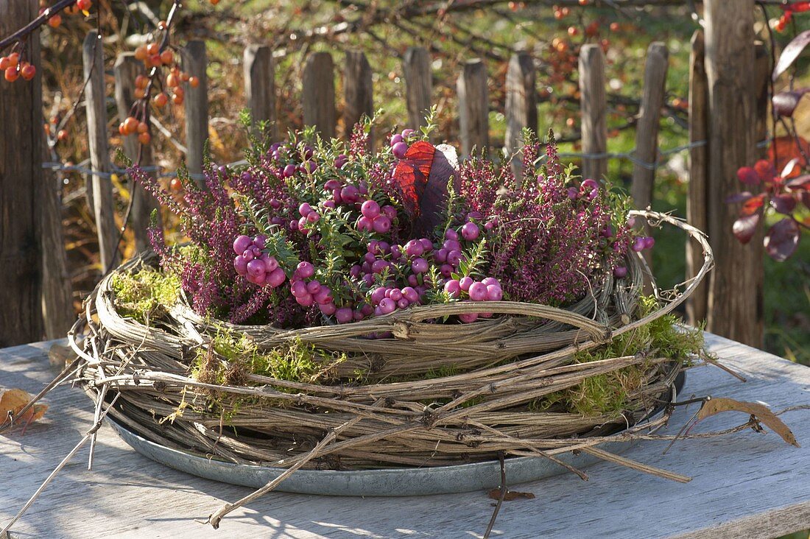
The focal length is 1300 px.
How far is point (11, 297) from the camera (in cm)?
125.2
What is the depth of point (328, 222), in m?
0.79
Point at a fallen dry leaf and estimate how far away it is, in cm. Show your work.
Pixel: (751, 410)
Endpoints: (704, 402), (800, 445)
Apparent size = sqrt((800 - 704)**2 + (445 - 402)**2) = 105 px
Physical size ~ 6.9 cm
Depth = focal length * physical size / apparent size = 1300 * 6.9 / 105 = 85.4 cm
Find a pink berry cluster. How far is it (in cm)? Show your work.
Pixel: (257, 262)
Endpoints: (235, 239), (278, 286)
Apparent size = sqrt((278 - 235)**2 + (286 - 239)**2) = 64 px
Physical size ~ 3.8 cm
Depth = focal length * physical size / apparent size = 1300 * 3.8 / 64 = 77.2 cm
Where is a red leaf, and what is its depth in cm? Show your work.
Pixel: (424, 182)
Endpoints: (419, 233), (429, 143)
Apparent size = sqrt((429 - 419)**2 + (233 - 143)**2) = 91 px
Physical size ~ 5.8 cm
Depth = focal length * physical size / apparent size = 1300 * 5.8 / 91 = 82.9 cm
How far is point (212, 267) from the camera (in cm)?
83.2
